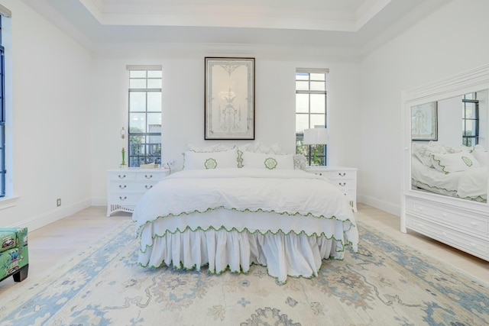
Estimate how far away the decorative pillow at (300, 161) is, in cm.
360.4
